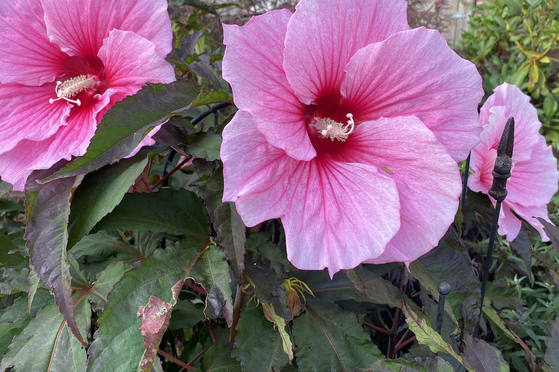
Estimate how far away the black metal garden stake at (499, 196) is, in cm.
51.3
